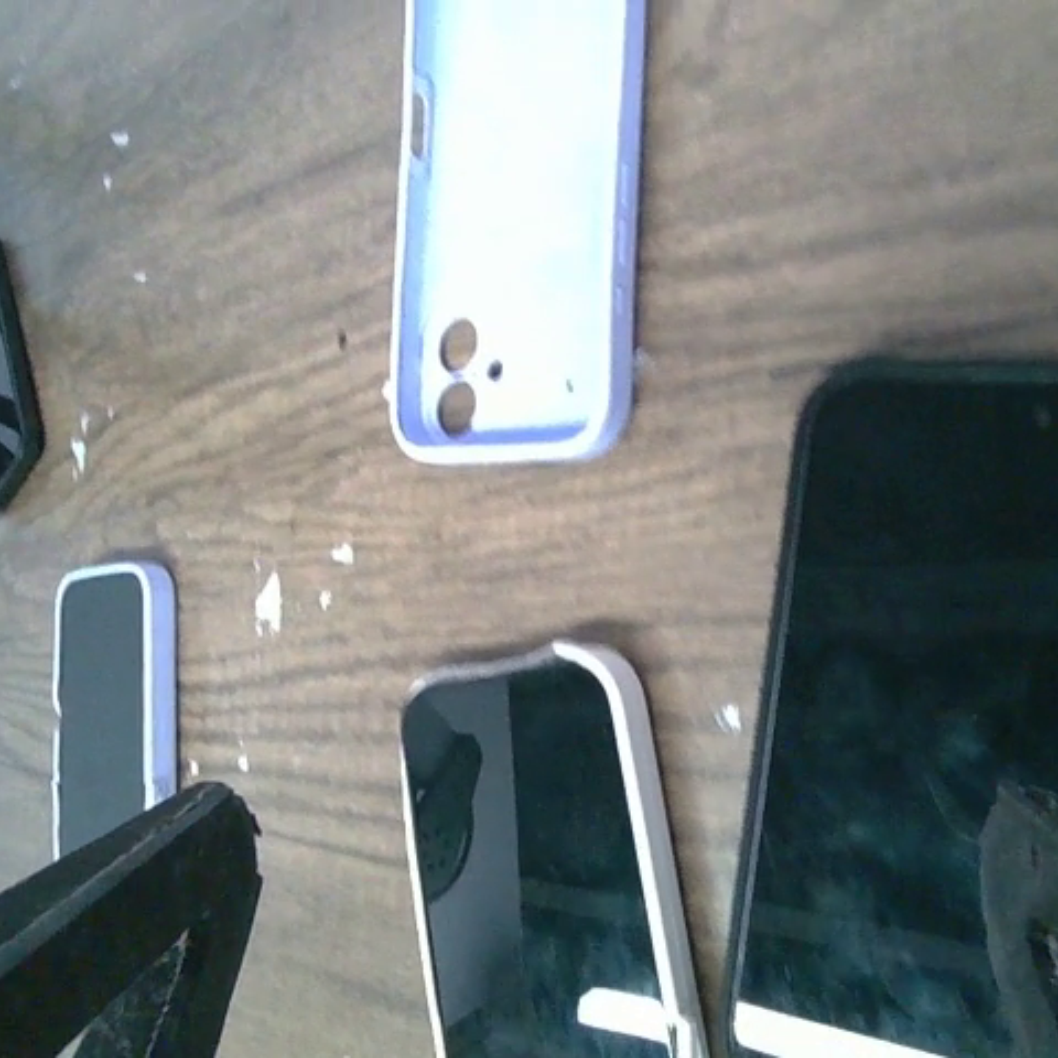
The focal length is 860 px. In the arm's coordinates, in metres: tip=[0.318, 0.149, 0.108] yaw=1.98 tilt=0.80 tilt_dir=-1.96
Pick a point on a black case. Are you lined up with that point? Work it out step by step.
Black case: pixel (992, 369)
Going straight down, the gripper lands at: (871, 749)
Error right in the image ~ 0.024 m
Error up in the image ~ 0.068 m
Image right, in the arm's axes = (cos(yaw), sin(yaw)) = (cos(1.98), sin(1.98)) = (-0.398, 0.917)
Image up, in the arm's axes = (-sin(yaw), cos(yaw)) = (-0.917, -0.398)
Move = error right * image right + error up * image up = 0.024 * (-0.398, 0.917) + 0.068 * (-0.917, -0.398) = (-0.072, -0.005) m
Goal = tip + move = (0.318, 0.149) + (-0.072, -0.005) = (0.246, 0.144) m
Length of the move = sqrt((-0.072)**2 + (-0.005)**2) = 0.072 m
Lined up (within 0.02 m)? 0.072 >= 0.02, so no
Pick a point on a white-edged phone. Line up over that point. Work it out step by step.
White-edged phone: pixel (115, 607)
Going straight down, the gripper lands at: (871, 749)
Error right in the image ~ -0.296 m
Error up in the image ~ 0.028 m
Image right, in the arm's axes = (cos(yaw), sin(yaw)) = (cos(1.98), sin(1.98)) = (-0.398, 0.917)
Image up, in the arm's axes = (-sin(yaw), cos(yaw)) = (-0.917, -0.398)
Move = error right * image right + error up * image up = -0.296 * (-0.398, 0.917) + 0.028 * (-0.917, -0.398) = (0.092, -0.283) m
Goal = tip + move = (0.318, 0.149) + (0.092, -0.283) = (0.410, -0.134) m
Length of the move = sqrt(0.092**2 + (-0.283)**2) = 0.298 m
Already lined up (within 0.02 m)? 0.298 >= 0.02, so no
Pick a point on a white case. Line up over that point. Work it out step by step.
White case: pixel (523, 89)
Going straight down, the gripper lands at: (871, 749)
Error right in the image ~ -0.089 m
Error up in the image ~ 0.165 m
Image right, in the arm's axes = (cos(yaw), sin(yaw)) = (cos(1.98), sin(1.98)) = (-0.398, 0.917)
Image up, in the arm's axes = (-sin(yaw), cos(yaw)) = (-0.917, -0.398)
Move = error right * image right + error up * image up = -0.089 * (-0.398, 0.917) + 0.165 * (-0.917, -0.398) = (-0.116, -0.147) m
Goal = tip + move = (0.318, 0.149) + (-0.116, -0.147) = (0.202, 0.002) m
Length of the move = sqrt((-0.116)**2 + (-0.147)**2) = 0.187 m
Already lined up (within 0.02 m)? 0.187 >= 0.02, so no
